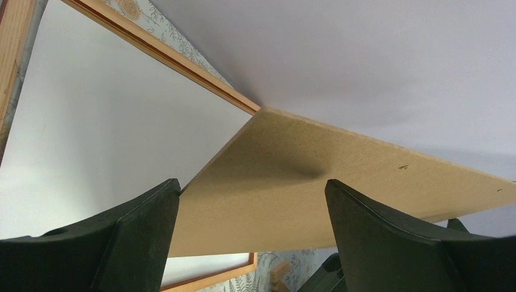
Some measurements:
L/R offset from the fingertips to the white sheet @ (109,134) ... left by 0.171 m
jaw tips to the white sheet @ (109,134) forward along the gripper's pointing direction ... 0.125 m
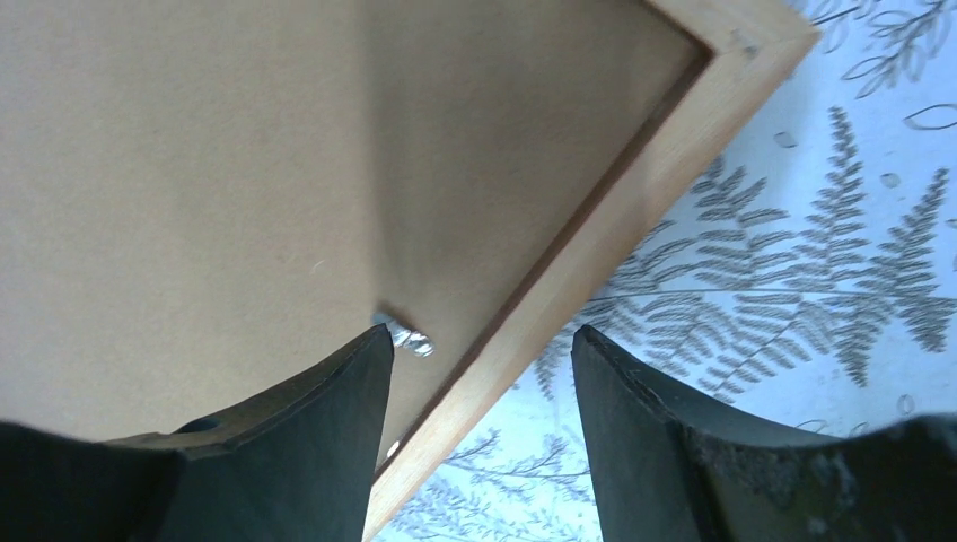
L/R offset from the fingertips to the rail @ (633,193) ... right by 0.042 m
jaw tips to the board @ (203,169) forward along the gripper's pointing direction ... 0.059 m
